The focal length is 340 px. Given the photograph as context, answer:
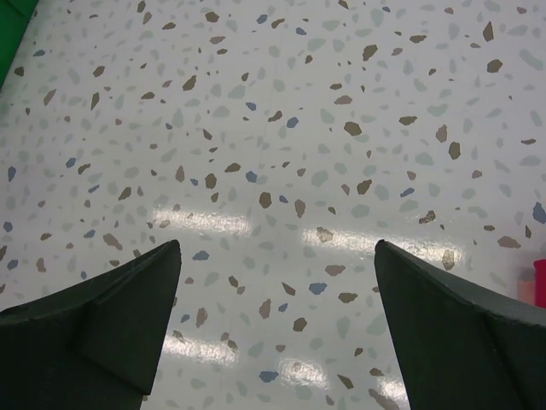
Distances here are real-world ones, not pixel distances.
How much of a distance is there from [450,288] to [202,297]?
0.317m

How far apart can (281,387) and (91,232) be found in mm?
285

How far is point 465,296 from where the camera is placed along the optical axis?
85mm

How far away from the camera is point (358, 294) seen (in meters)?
0.346

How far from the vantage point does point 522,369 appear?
0.060m

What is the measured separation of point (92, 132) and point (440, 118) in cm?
43.3

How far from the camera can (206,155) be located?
407mm

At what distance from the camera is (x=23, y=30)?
49.4cm

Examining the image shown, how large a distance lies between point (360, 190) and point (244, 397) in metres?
0.249

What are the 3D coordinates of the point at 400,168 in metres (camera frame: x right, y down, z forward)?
(0.132, -0.046, 0.367)

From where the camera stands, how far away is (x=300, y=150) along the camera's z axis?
15.34 inches

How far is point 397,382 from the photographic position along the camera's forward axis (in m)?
0.322

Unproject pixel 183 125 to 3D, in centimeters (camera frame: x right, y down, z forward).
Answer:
(-12.1, -10.6, 42.1)

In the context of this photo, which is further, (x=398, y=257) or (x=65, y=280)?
(x=65, y=280)

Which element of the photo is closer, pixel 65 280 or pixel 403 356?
pixel 403 356

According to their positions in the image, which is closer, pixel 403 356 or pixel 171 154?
pixel 403 356

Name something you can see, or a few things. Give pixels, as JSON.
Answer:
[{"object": "red t-shirt", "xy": [539, 291]}, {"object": "green tray", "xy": [13, 20]}]

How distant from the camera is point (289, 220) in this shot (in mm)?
374
